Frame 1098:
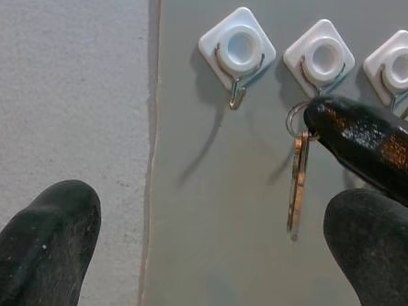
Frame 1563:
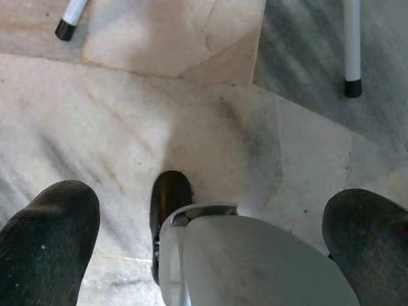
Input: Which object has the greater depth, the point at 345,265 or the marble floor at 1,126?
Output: The marble floor at 1,126
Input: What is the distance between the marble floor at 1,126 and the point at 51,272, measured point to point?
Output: 0.62 m
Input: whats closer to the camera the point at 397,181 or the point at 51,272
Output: The point at 51,272
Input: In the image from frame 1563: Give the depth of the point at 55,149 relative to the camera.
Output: 0.61 m
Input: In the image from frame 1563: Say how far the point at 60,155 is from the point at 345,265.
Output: 0.59 m
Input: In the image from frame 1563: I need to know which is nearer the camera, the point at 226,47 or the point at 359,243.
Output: The point at 359,243
